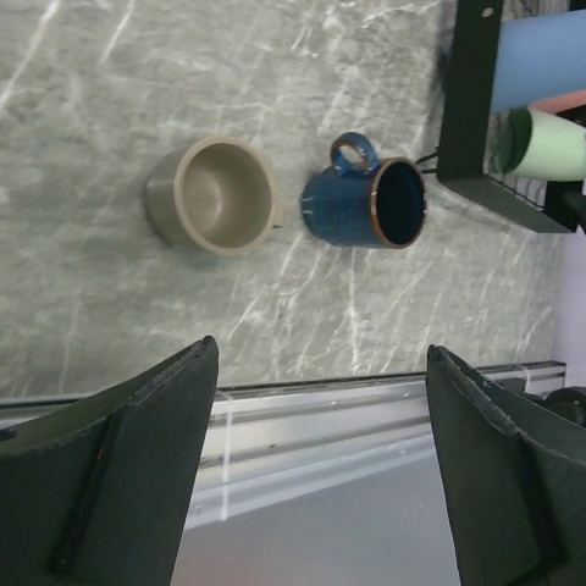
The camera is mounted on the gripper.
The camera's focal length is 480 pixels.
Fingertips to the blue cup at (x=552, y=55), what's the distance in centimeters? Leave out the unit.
39.5
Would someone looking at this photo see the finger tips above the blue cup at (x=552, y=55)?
no
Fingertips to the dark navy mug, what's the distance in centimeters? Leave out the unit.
18.7
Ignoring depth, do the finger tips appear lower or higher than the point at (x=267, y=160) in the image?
lower
